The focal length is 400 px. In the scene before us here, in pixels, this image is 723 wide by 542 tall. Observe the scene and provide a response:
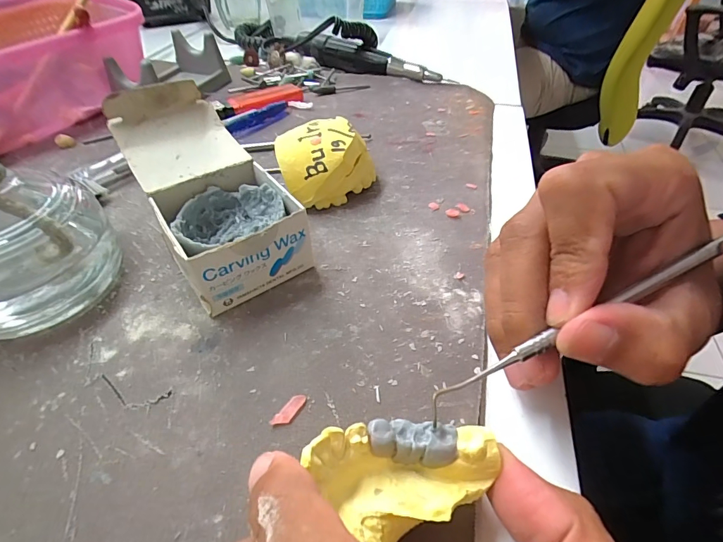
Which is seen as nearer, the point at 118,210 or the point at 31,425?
the point at 31,425

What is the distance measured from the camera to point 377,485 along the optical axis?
0.364 ft

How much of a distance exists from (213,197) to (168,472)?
4.80 inches

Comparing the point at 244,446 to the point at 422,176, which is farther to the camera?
the point at 422,176

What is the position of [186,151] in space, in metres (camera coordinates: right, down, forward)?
(-0.088, -0.060, 0.201)

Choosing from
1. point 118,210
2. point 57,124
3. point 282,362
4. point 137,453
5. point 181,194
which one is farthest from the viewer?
point 57,124

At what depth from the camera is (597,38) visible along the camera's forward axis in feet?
3.492

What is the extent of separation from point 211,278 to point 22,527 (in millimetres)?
95

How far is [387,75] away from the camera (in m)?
0.376

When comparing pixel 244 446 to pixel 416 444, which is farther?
pixel 244 446

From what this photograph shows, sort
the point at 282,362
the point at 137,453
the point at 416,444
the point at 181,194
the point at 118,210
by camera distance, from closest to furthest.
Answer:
the point at 416,444 → the point at 137,453 → the point at 282,362 → the point at 181,194 → the point at 118,210

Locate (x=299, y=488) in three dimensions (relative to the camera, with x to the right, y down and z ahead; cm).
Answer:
(-1.2, 4.2, 7.8)

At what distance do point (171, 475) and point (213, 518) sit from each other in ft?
0.068

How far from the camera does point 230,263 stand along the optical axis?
16.3 centimetres

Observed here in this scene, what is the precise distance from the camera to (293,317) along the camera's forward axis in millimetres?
176

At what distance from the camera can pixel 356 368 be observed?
0.519ft

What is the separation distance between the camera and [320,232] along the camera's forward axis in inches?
8.55

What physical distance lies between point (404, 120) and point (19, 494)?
306 millimetres

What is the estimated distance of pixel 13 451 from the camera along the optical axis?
0.136 metres

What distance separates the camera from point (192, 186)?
0.626 feet

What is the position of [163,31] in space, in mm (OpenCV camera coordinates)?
(-267, -322, 538)

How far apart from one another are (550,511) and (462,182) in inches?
7.51

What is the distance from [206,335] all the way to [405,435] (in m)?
0.098
